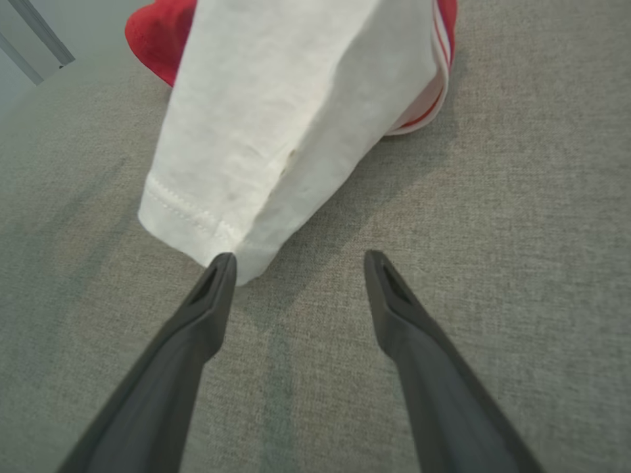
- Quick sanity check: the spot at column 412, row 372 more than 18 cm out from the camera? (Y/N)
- N
